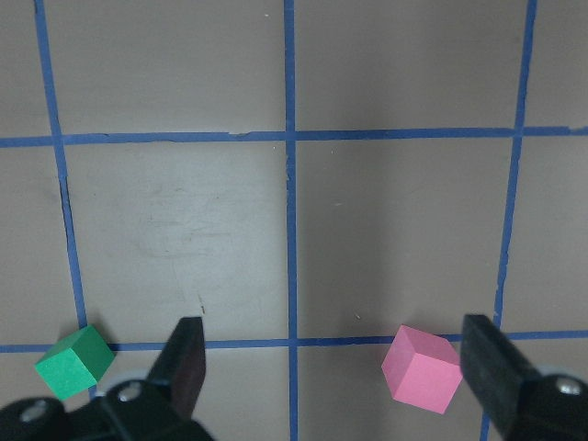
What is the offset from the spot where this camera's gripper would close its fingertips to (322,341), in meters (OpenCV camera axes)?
(0.014, 0.104, 0.342)

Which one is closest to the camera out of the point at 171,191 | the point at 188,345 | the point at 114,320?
the point at 188,345

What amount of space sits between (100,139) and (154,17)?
132 millimetres

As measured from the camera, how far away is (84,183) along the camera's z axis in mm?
448

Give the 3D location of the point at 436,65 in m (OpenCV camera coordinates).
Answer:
(0.136, -0.154, 0.431)

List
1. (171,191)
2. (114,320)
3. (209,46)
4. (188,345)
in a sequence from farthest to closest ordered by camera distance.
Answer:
(114,320)
(171,191)
(209,46)
(188,345)

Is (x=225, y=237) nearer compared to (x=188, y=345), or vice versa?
(x=188, y=345)

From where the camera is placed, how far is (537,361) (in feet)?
1.699

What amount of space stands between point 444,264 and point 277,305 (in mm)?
193

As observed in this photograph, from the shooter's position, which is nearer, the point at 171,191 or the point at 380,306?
the point at 171,191

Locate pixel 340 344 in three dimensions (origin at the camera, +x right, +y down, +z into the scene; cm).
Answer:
(4.6, 14.6, 50.3)

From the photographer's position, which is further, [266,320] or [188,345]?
[266,320]

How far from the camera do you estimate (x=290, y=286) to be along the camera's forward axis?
48.4 centimetres

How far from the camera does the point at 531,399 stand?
0.100 meters

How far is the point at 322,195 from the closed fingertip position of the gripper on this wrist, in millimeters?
307

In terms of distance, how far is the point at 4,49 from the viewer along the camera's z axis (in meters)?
0.414

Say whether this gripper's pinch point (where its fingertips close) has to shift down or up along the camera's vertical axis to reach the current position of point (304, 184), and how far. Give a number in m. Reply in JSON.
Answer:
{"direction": "up", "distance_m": 0.075}

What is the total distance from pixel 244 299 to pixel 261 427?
0.172 m

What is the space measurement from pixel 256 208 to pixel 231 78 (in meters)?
0.134

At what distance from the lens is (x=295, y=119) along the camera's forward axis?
0.440m

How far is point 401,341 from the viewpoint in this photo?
482 millimetres

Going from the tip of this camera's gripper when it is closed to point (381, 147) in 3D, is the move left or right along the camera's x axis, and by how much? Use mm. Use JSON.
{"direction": "right", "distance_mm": 72}

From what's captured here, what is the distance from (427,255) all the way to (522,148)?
0.495ft

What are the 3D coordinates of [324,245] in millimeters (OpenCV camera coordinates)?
(26, 30, 473)

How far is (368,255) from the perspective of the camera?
47.8cm

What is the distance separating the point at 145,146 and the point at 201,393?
295 millimetres

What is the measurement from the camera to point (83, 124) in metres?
0.434
